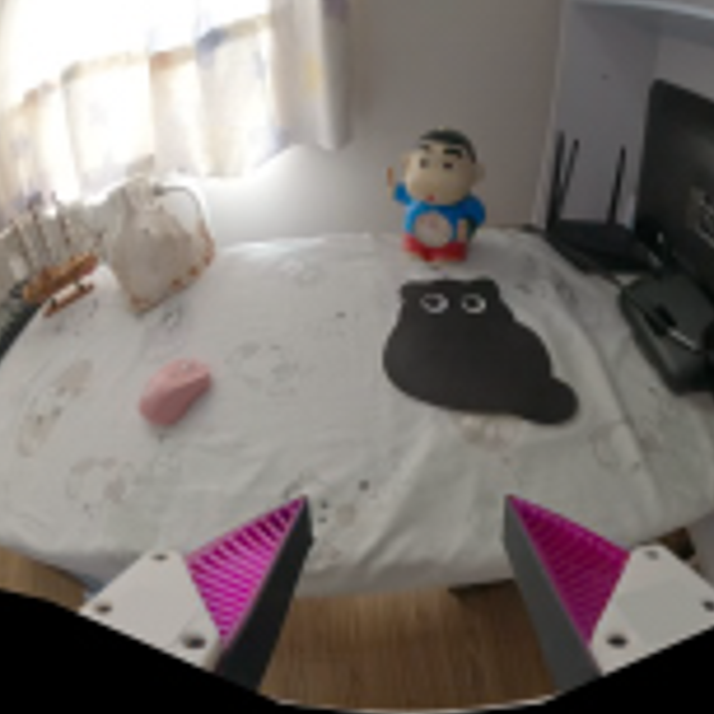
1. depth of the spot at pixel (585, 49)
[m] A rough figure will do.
0.63 m
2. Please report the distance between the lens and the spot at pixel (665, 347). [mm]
438 mm
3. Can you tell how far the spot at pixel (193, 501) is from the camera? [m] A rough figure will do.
0.38 m
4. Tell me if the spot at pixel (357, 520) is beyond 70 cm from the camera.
no
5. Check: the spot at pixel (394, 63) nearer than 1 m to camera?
yes
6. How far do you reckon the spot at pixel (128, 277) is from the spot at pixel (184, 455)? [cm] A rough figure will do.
34 cm
